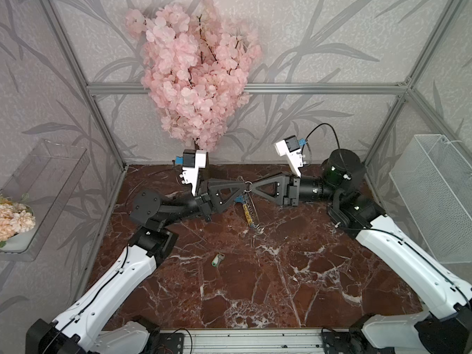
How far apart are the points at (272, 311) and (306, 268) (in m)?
0.19
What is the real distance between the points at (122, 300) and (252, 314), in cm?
46.4
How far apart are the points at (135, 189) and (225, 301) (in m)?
0.62
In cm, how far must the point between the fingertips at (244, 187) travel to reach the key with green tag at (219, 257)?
45.8
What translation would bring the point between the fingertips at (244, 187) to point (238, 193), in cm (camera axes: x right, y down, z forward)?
-1.4, 1.2, -0.1
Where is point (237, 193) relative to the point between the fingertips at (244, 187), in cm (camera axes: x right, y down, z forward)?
-1.6, 1.3, -0.1
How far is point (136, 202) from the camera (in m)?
0.49
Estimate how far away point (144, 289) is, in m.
0.86
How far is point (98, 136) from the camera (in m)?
1.09
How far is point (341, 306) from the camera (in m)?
0.83
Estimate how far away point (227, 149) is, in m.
1.22
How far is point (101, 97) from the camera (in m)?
1.00
